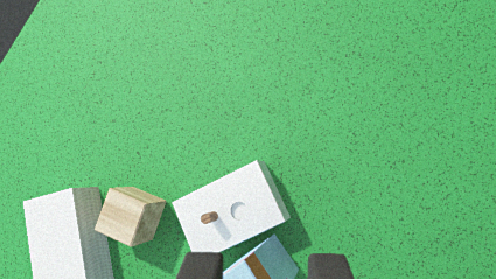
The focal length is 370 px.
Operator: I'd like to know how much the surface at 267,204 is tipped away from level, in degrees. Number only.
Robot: 1
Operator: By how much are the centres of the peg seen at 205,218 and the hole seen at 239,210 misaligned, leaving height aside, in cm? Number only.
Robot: 2
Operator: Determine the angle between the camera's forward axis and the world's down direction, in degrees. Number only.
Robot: 16
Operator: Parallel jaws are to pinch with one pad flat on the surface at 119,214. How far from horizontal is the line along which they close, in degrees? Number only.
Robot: 90
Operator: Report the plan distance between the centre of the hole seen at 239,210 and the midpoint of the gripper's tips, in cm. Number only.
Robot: 5
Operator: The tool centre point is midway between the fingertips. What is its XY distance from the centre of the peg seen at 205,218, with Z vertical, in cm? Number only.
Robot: 7
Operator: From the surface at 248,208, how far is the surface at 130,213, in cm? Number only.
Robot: 9
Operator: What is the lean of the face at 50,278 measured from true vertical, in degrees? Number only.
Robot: 90
